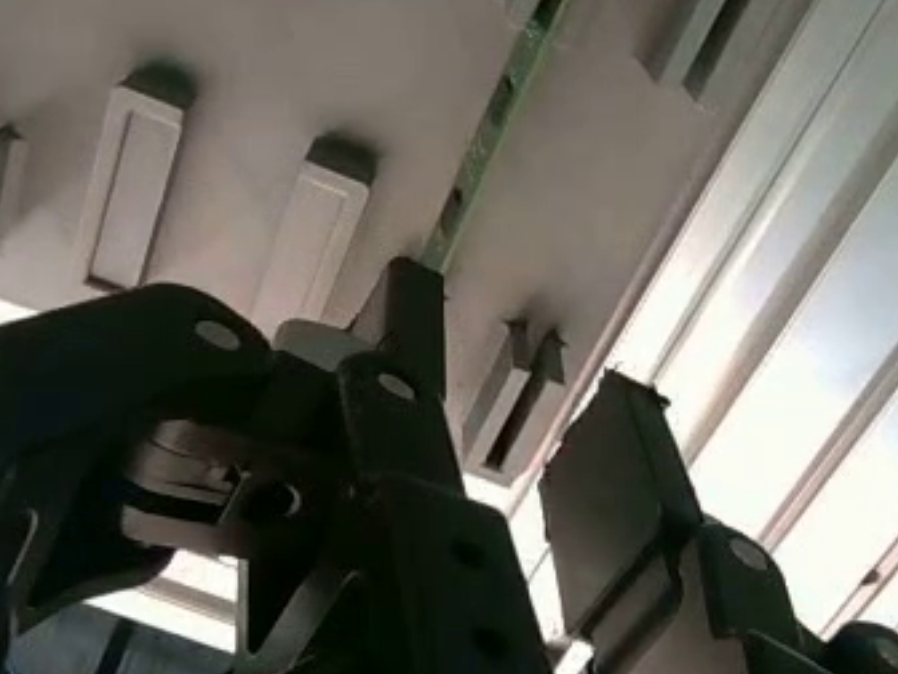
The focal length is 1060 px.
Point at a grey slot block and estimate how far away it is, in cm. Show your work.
Location: (517, 402)
Edge pixels: (486, 474), (548, 332)
Span in pixels = √((548 − 486)² + (474 − 332)²) = 155 px
Actual span ≈ 4.2 cm
Depth = focal length × actual span / span in pixels = 1060 × 4.2 / 155 = 28.7 cm
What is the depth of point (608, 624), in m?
0.13
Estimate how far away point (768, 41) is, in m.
0.25
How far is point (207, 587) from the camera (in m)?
0.35
